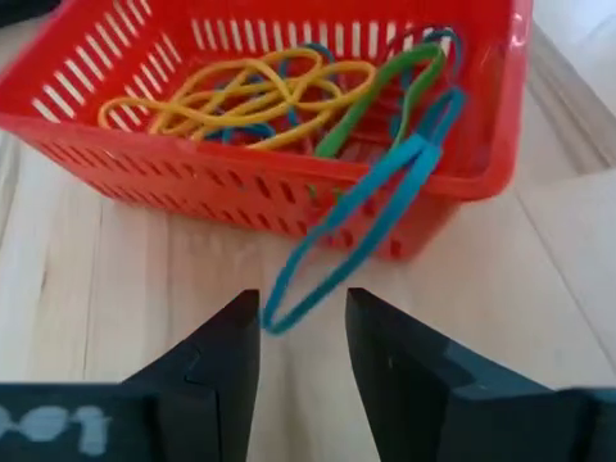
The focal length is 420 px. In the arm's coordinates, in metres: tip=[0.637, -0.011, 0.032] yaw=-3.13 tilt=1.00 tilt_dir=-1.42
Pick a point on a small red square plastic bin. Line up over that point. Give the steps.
Small red square plastic bin: pixel (116, 46)
Going straight down, the gripper lands at: (317, 338)
Offset right in the image ≈ -0.070 m
Offset up in the image ≈ 0.118 m
Image right, in the arm's axes = (cos(yaw), sin(yaw)) = (cos(-3.13), sin(-3.13)) = (-1.000, -0.012)
Image up, in the arm's axes = (-sin(yaw), cos(yaw)) = (0.012, -1.000)
Move = offset right × image right + offset up × image up = -0.070 × (-1.000, -0.012) + 0.118 × (0.012, -1.000) = (0.071, -0.117) m
Goal = tip + move = (0.637, -0.011) + (0.071, -0.117) = (0.708, -0.128) m
Distance to move = √(0.071² + (-0.117)²) = 0.137 m
Lined up to begin with (within 0.02 m)? 0.137 ≥ 0.02, so no
